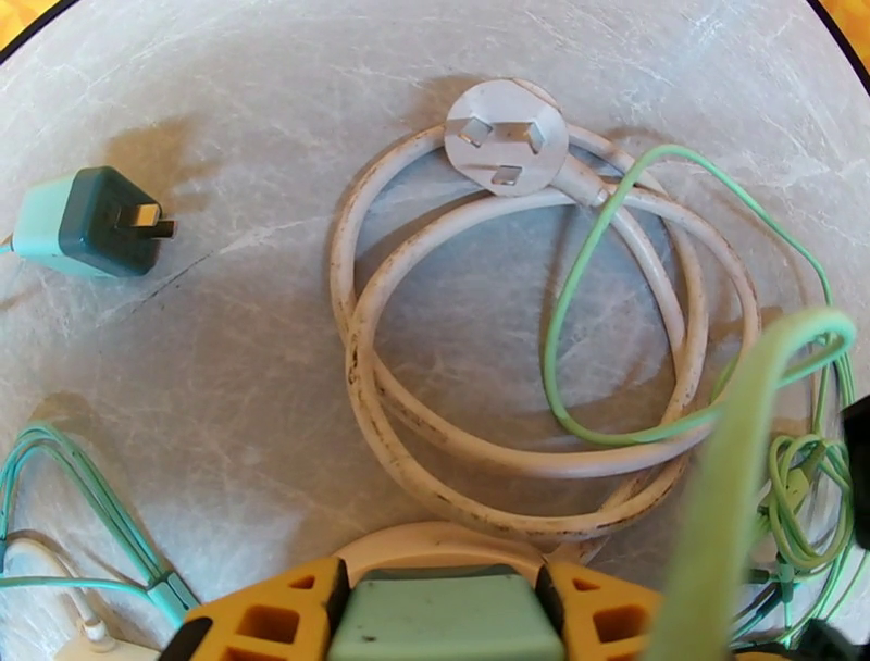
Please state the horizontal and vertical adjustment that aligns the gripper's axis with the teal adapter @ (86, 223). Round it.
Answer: 10 cm left / 7 cm up.
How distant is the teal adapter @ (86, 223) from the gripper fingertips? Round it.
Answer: 13 cm.
